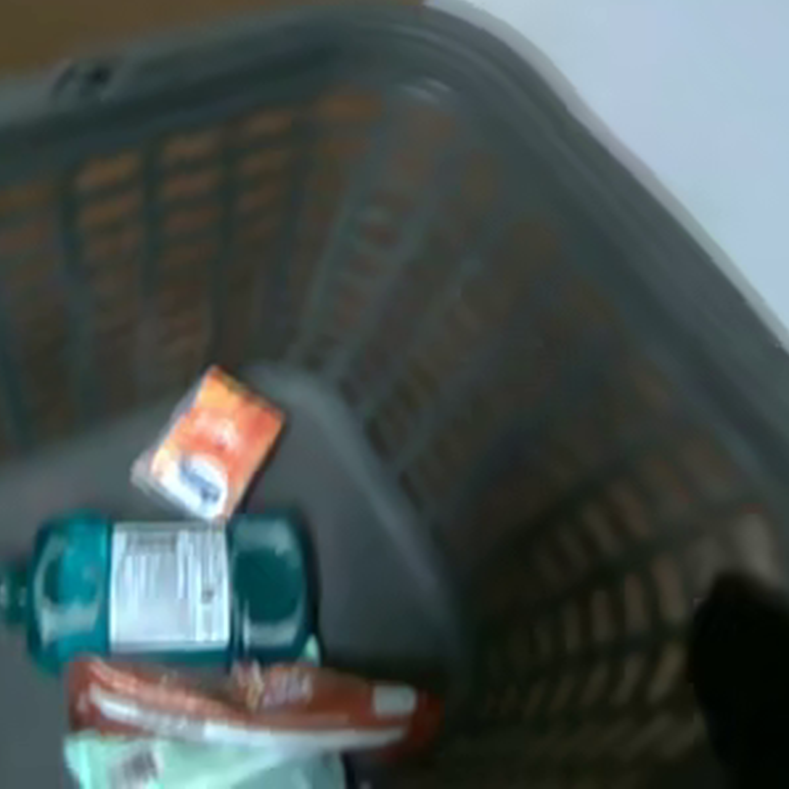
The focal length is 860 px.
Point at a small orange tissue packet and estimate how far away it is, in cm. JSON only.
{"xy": [197, 469], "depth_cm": 45.9}
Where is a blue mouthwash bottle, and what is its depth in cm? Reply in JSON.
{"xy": [149, 591], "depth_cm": 41.4}
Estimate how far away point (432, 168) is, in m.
0.371
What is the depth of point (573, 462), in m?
0.368
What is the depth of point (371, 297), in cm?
44.7
